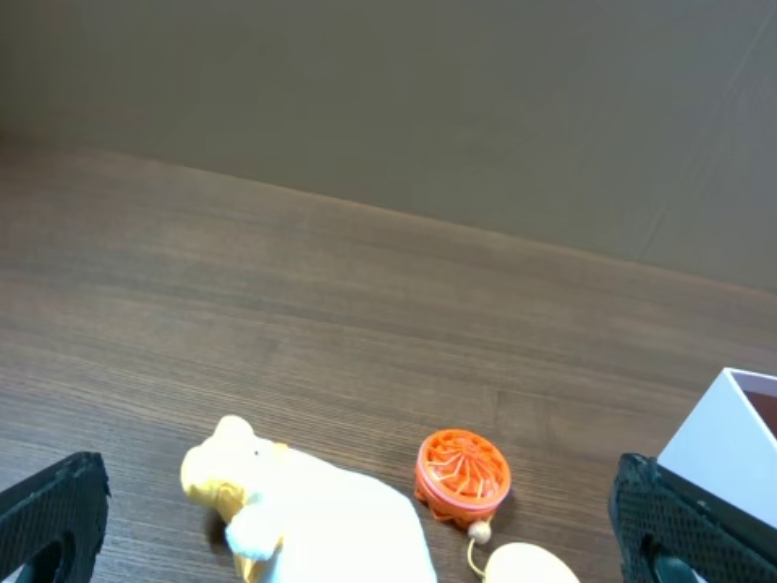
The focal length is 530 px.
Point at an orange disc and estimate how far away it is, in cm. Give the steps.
Location: (463, 476)
Opposite edges: (417, 463), (507, 493)
Span in the image = √((507 − 417)² + (493 − 463)²) = 95 px
Real span ≈ 5.1 cm
Depth = focal length × real span ÷ span in the image = 530 × 5.1 ÷ 95 = 28.5 cm
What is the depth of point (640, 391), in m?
0.414
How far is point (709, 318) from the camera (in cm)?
53.6
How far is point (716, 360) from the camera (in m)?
0.470
